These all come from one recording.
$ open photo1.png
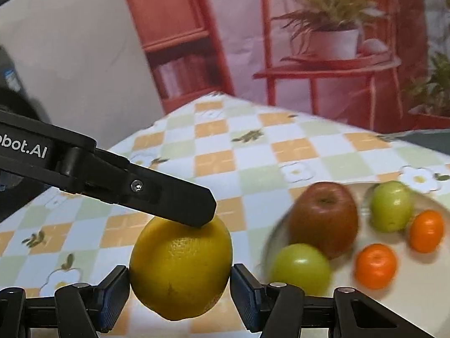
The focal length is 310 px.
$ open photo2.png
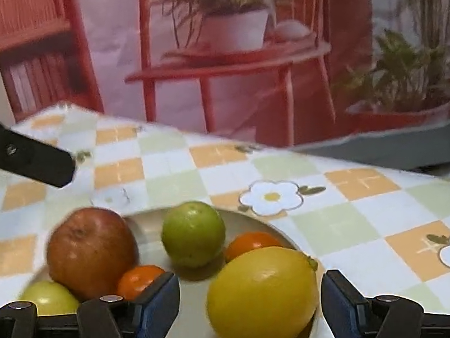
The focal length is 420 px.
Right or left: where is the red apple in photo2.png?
left
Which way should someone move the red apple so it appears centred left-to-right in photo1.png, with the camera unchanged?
left
